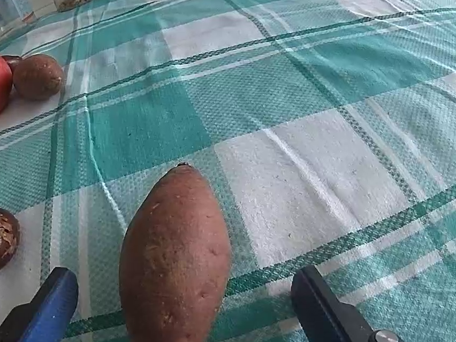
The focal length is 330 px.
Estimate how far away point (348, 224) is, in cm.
12.5
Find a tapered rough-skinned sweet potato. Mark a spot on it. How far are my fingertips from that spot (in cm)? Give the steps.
Where the fingertips would meet: pixel (186, 274), depth ≈ 12.9 cm
Tapered rough-skinned sweet potato: pixel (174, 287), depth ≈ 9.6 cm
Ahead = object depth − fingertip depth = 9.6 − 12.9 = -3.3 cm
Right of the fingertips ≈ -0.4 cm
Down from the fingertips ≈ -0.5 cm
Straight-line distance = √(ahead² + right² + down²) = √((-3.3)² + (-0.4)² + (-0.5)²) = 3.4 cm
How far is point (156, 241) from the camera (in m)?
0.105
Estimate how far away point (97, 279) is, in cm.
13.9
